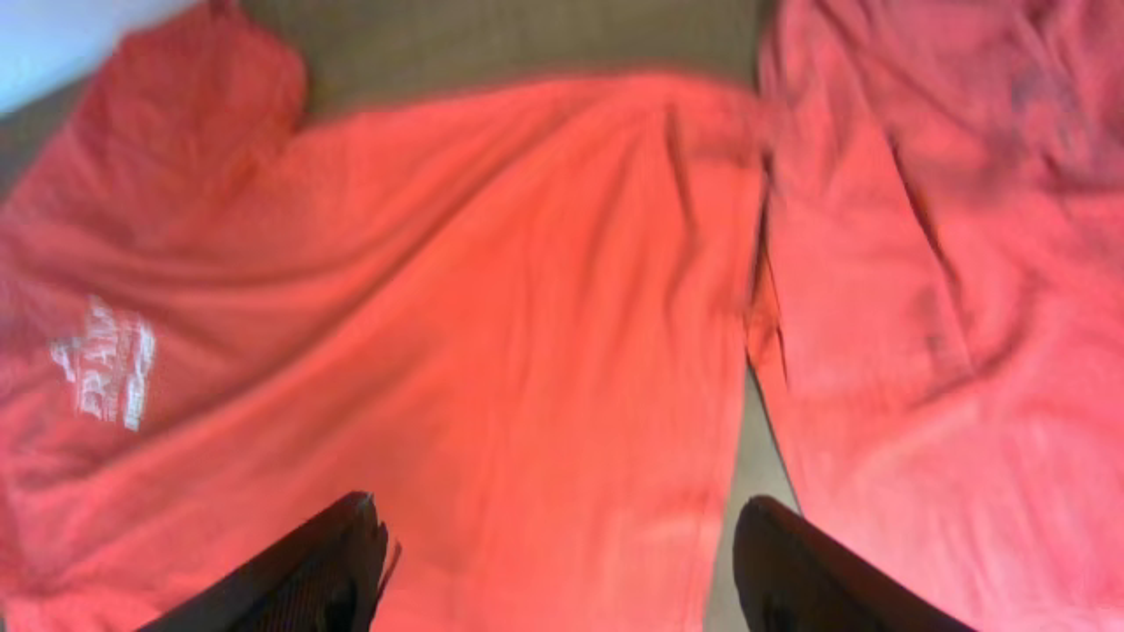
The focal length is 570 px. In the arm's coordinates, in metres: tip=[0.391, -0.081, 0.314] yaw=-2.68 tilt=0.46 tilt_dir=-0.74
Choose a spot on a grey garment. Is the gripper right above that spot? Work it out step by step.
Grey garment: at (418, 50)
Going straight down, the gripper lands at: (637, 361)
Error right in the picture ≈ -0.169 m
Error up in the picture ≈ 0.237 m
Picture right, in the arm's axes = (cos(yaw), sin(yaw)) = (cos(-2.68), sin(-2.68)) = (-0.895, -0.445)
Picture up, in the arm's axes = (-sin(yaw), cos(yaw)) = (0.445, -0.895)
Move = error right × picture right + error up × picture up = -0.169 × (-0.895, -0.445) + 0.237 × (0.445, -0.895) = (0.257, -0.137) m
Target = tip + move = (0.391, -0.081) + (0.257, -0.137) = (0.648, -0.218) m
Length of the move = √(0.257² + (-0.137)²) = 0.291 m
Lined up (within 0.02 m)? 0.291 ≥ 0.02, so no
